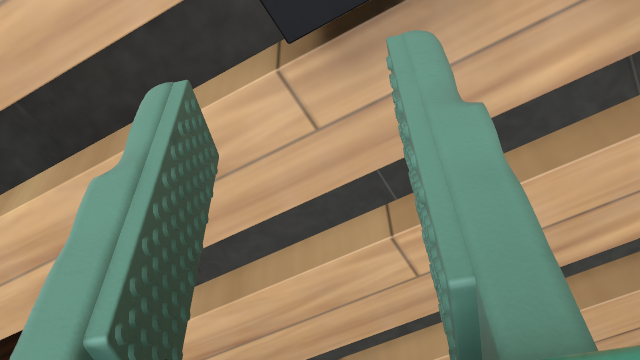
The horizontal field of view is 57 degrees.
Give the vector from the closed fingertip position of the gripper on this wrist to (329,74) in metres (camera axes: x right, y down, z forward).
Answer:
(0.013, -0.058, 0.325)

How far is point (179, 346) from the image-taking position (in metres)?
0.098

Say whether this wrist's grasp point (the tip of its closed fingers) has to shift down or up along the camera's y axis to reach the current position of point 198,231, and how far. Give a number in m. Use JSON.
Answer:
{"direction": "down", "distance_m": 0.035}

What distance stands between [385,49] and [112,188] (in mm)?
379

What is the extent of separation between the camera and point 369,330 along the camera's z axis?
2.196 feet

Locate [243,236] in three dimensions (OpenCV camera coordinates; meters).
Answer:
(-0.201, 0.148, 1.561)

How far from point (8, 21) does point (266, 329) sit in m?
0.400

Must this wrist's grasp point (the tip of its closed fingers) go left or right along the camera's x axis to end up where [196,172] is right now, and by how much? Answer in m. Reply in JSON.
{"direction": "left", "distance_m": 0.020}

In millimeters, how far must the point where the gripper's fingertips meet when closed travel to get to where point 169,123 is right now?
39

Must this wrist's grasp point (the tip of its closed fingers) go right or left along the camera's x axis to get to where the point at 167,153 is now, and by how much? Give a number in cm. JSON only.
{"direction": "left", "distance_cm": 2.3}

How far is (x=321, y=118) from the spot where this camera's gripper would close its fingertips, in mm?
351

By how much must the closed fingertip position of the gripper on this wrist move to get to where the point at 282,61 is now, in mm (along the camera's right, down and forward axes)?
(-24, -69, 326)

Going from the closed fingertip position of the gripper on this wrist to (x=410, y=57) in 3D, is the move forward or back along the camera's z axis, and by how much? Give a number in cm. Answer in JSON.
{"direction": "back", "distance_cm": 2.9}

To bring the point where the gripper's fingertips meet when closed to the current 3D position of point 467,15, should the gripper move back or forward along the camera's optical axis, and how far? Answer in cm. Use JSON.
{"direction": "forward", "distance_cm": 29.8}

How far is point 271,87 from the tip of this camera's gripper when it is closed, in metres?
0.336

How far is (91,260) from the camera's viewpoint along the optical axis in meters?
0.088

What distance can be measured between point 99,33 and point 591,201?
45.3 cm

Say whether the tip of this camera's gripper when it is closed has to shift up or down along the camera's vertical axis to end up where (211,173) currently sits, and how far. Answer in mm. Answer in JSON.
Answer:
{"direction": "down", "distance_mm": 23}

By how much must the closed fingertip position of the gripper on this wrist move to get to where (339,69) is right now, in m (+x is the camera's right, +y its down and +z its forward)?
(0.021, -0.062, 0.323)

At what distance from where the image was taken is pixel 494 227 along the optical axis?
76mm
